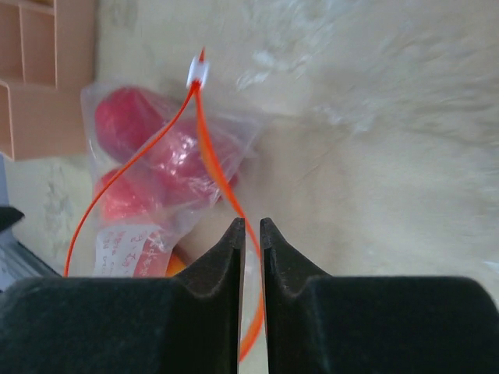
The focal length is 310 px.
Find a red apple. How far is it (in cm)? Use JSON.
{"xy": [132, 113], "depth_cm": 25.9}
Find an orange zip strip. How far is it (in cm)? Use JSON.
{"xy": [208, 155], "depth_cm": 23.4}
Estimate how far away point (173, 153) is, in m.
0.242
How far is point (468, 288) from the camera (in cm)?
3.4
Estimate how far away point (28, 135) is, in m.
0.340
